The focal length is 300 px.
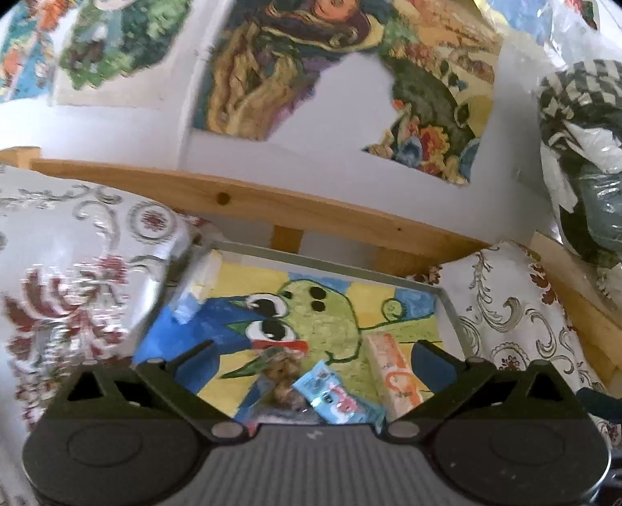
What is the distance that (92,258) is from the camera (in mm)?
252

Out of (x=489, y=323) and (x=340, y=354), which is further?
(x=489, y=323)

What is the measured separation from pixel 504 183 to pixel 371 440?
67.8cm

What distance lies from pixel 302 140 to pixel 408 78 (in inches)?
8.80

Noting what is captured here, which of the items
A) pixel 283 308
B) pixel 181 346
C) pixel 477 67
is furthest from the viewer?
pixel 477 67

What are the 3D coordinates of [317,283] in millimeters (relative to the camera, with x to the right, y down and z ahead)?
(9, 41, 408)

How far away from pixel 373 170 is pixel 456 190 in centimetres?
18.7

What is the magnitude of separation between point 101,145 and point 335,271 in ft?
1.480

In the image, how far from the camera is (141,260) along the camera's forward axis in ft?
0.941

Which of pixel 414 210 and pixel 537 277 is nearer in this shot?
pixel 537 277

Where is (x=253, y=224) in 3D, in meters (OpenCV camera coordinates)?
(-0.087, -0.043, 0.445)

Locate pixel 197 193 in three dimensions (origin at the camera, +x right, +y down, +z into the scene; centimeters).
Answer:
(-16.5, -8.7, 41.0)

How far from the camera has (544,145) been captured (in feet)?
1.328

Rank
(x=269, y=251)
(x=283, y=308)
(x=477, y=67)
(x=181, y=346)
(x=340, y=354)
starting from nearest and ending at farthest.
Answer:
(x=181, y=346) → (x=340, y=354) → (x=283, y=308) → (x=269, y=251) → (x=477, y=67)

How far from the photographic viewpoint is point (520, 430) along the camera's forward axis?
0.151 ft

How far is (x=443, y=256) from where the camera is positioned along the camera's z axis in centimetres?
51.1

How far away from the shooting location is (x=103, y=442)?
44mm

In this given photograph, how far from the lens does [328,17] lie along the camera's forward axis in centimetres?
38.6

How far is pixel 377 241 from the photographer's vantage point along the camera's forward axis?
484 millimetres

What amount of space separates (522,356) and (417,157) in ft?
1.247

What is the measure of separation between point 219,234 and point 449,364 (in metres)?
0.383

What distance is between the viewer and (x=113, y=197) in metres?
0.303

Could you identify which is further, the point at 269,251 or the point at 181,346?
the point at 269,251
